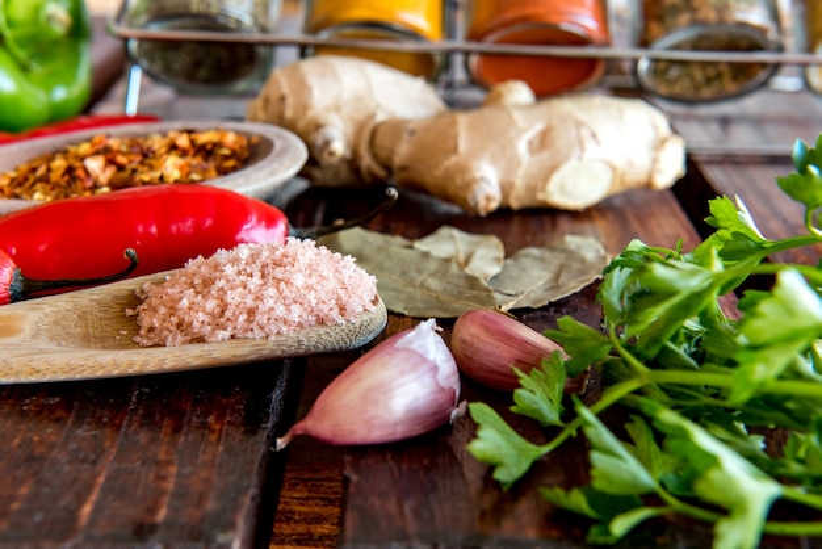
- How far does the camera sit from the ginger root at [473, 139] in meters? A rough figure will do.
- Roughly 0.34 m from the viewpoint.
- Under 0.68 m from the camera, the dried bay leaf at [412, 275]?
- Yes
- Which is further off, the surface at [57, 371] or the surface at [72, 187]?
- Farther: the surface at [72, 187]
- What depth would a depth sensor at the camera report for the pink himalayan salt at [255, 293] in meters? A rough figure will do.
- Depth: 0.25 m.
